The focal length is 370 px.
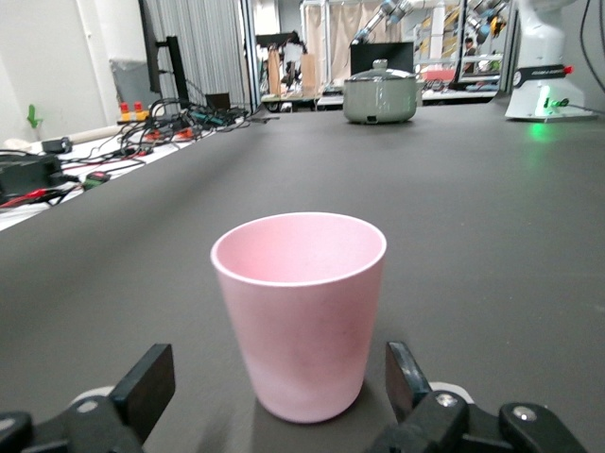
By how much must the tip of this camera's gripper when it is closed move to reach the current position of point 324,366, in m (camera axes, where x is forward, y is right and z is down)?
(-0.013, 0.018, -0.006)

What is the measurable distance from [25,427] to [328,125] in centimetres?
125.0

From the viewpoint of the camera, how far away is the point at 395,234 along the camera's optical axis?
1.199 ft

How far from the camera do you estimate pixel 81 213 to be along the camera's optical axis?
0.493 metres

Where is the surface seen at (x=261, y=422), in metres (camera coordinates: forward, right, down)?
(0.173, -0.021, 0.091)

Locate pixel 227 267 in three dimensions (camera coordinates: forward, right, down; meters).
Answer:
(0.167, -0.036, 0.017)

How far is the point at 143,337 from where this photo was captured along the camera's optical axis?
237 mm

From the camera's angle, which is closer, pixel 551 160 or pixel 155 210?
pixel 155 210

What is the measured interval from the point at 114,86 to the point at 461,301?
275.6cm

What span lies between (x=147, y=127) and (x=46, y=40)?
1764 millimetres

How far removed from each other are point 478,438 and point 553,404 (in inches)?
4.06

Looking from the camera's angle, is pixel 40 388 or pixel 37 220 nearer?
pixel 40 388

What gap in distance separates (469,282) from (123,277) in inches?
11.17

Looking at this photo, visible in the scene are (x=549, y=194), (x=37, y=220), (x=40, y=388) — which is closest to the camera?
(x=40, y=388)

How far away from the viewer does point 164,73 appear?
4.522 feet

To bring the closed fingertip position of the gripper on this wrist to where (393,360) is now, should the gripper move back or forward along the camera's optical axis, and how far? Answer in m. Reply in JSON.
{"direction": "back", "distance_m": 0.023}

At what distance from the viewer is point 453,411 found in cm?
10.1

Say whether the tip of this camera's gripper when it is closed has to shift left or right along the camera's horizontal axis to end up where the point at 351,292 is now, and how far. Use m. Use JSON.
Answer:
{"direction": "right", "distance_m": 0.027}

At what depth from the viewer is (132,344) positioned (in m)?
0.230

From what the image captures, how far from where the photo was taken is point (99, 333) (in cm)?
24.4

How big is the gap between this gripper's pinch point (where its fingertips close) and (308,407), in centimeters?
2.1

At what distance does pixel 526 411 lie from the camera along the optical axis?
98 millimetres

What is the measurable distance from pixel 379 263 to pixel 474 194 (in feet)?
1.226

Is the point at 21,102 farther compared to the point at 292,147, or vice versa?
the point at 21,102

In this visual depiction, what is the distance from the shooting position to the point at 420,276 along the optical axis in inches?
11.26

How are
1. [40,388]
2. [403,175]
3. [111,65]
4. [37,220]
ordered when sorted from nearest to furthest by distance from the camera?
[40,388]
[37,220]
[403,175]
[111,65]

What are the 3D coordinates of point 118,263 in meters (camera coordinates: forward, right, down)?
(0.342, -0.175, 0.031)
